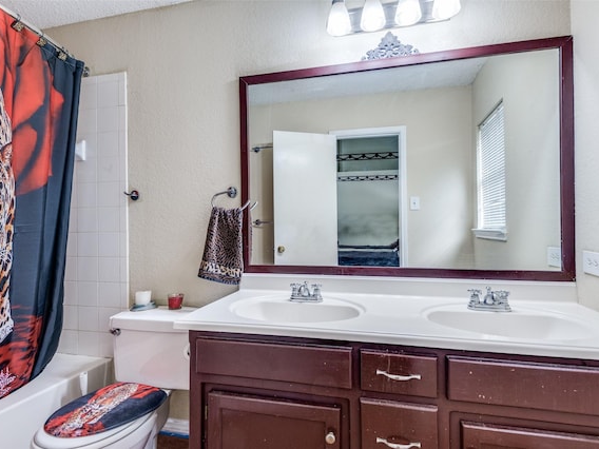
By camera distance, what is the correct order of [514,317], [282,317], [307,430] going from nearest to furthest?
[307,430] < [514,317] < [282,317]

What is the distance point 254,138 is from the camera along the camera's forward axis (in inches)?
64.2

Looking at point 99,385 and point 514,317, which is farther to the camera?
point 99,385

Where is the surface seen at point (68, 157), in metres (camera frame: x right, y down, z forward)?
(-1.19, -0.34, 1.67)

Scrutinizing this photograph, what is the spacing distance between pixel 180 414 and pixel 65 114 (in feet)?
5.51

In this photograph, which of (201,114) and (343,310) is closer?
(343,310)

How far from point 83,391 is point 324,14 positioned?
2.18 meters

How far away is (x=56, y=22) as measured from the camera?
6.27ft

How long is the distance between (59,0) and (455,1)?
198 cm

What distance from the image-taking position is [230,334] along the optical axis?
43.1 inches

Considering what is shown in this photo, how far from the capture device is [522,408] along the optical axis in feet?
2.78

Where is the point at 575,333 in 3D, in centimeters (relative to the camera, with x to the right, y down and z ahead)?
(94, 37, 106)

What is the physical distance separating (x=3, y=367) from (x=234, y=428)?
112cm

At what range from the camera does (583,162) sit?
121 cm

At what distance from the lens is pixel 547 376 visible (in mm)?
835

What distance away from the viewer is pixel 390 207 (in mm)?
1470

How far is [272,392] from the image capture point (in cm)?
105

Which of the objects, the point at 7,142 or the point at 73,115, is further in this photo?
the point at 73,115

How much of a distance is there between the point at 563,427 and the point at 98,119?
2.39 metres

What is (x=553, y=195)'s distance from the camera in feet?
4.23

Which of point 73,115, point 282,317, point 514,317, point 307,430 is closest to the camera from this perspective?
point 307,430

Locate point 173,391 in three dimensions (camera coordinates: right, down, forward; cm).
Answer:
(-68, 90, 174)

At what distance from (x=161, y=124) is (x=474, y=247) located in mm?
1686
